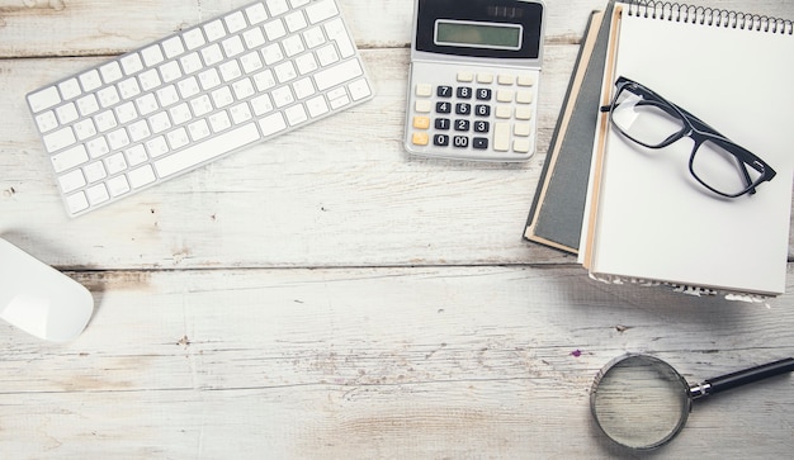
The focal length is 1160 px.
how long is the black-framed eyeglasses
139 mm

how long is the calculator display screen at x=478, y=34
71 mm

how long is the eyeglasses lens at x=644, y=118
58 mm

